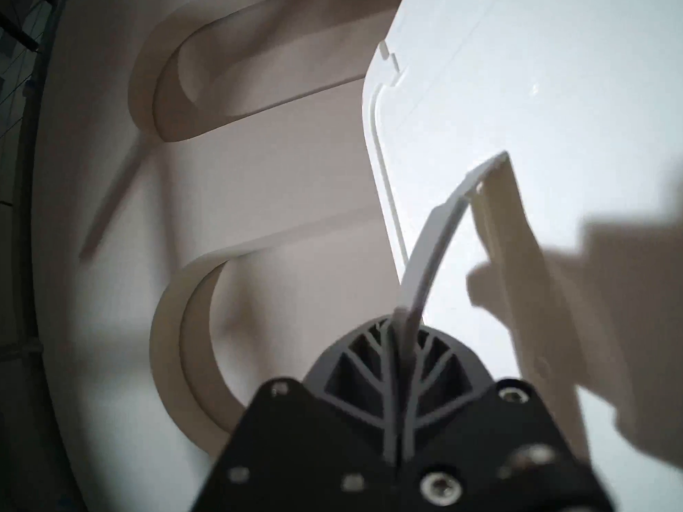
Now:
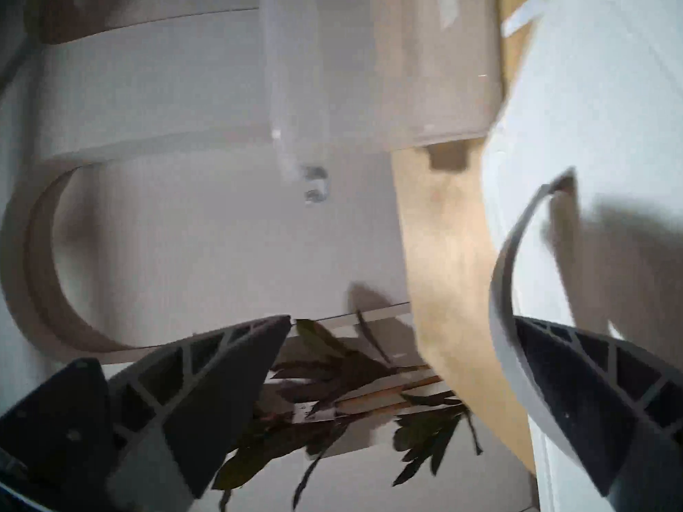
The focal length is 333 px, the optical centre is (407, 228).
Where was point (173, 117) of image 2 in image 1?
[320, 200]
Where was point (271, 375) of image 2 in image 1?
hidden
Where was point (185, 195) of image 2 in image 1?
[341, 274]
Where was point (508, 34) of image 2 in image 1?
out of view
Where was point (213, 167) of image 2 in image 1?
[364, 241]
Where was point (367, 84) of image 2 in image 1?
out of view
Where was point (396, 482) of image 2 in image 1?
out of view
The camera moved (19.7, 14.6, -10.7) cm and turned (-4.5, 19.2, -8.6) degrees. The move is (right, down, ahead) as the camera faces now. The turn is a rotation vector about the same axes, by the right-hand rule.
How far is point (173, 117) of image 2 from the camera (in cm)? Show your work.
Match in image 1: (320, 200)
Lens distortion: too large to triangulate
Depth ≈ 113.1 cm
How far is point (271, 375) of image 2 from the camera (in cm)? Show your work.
Match in image 1: hidden, so can't triangulate
Depth ≈ 112.2 cm
